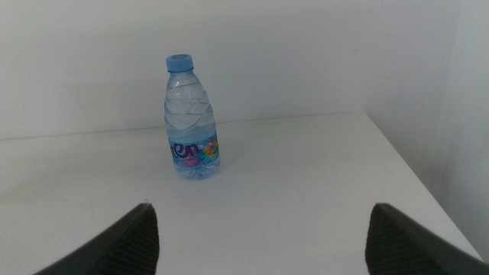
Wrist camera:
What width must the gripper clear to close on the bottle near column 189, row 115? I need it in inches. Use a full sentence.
To fit around the bottle near column 189, row 115, the fingers should spread 2.5 in.

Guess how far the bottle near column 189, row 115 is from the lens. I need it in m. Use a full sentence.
In this image, the depth of the bottle near column 189, row 115 is roughly 0.439 m.

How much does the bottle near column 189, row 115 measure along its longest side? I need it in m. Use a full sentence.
In real life, the bottle near column 189, row 115 is about 0.169 m long.

